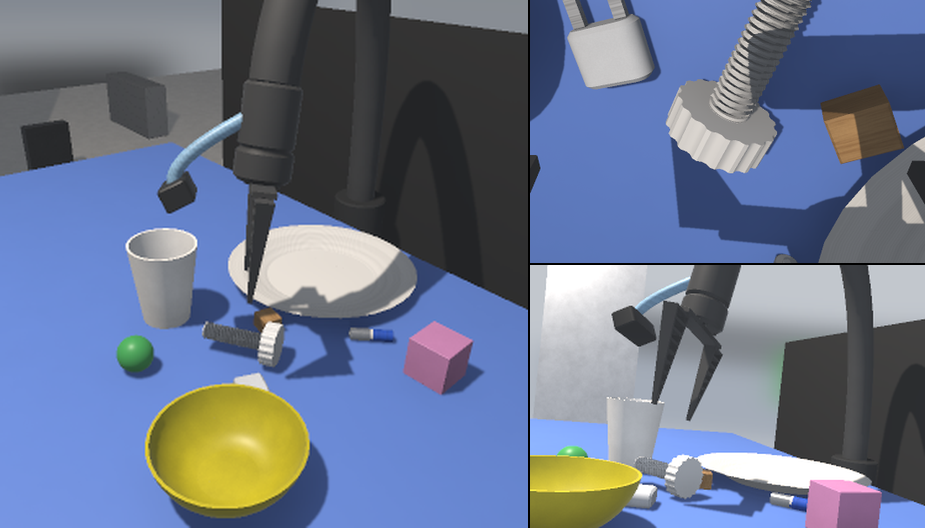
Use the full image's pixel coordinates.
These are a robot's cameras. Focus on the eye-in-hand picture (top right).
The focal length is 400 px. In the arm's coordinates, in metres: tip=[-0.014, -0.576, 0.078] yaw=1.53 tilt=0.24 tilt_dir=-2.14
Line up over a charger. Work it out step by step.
Charger: at (608, 44)
Where the gripper would land: (744, 75)
Offset right in the image ≈ -0.064 m
Offset up in the image ≈ 0.003 m
Image right, in the arm's axes = (cos(yaw), sin(yaw)) = (cos(1.53), sin(1.53)) = (0.041, 0.999)
Image up, in the arm's axes = (-sin(yaw), cos(yaw)) = (-0.999, 0.041)
Move = offset right × image right + offset up × image up = -0.064 × (0.041, 0.999) + 0.003 × (-0.999, 0.041) = (-0.006, -0.064) m
Goal = tip + move = (-0.014, -0.576) + (-0.006, -0.064) = (-0.020, -0.640) m
Length of the move = √((-0.006)² + (-0.064)²) = 0.064 m
Lined up already (within 0.02 m)? 0.064 ≥ 0.02, so no
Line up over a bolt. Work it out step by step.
Bolt: at (757, 54)
Where the gripper would land: (744, 75)
Offset right in the image ≈ 0.004 m
Offset up in the image ≈ 0.010 m
Image right, in the arm's axes = (cos(yaw), sin(yaw)) = (cos(1.53), sin(1.53)) = (0.041, 0.999)
Image up, in the arm's axes = (-sin(yaw), cos(yaw)) = (-0.999, 0.041)
Move = offset right × image right + offset up × image up = 0.004 × (0.041, 0.999) + 0.010 × (-0.999, 0.041) = (-0.010, 0.004) m
Goal = tip + move = (-0.014, -0.576) + (-0.010, 0.004) = (-0.024, -0.572) m
Length of the move = √((-0.010)² + 0.004²) = 0.011 m
Lined up already (within 0.02 m)? 0.011 < 0.02, so yes
